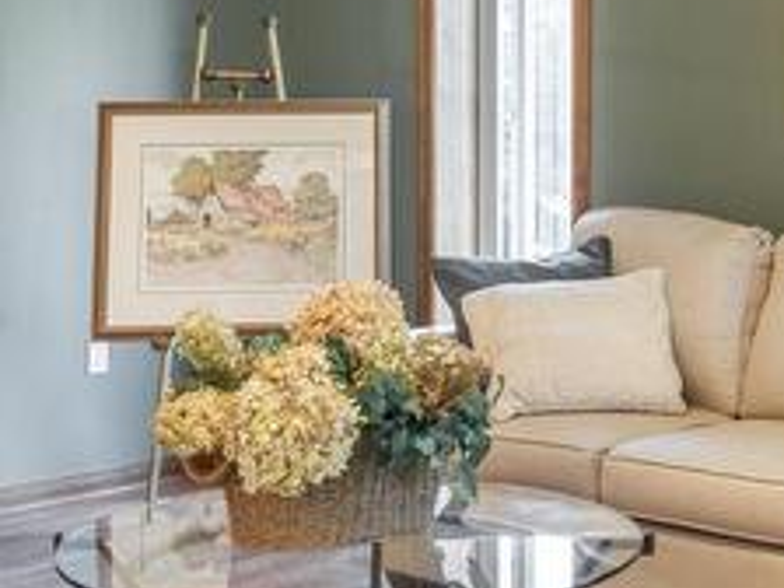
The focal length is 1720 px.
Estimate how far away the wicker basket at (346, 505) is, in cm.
291.8
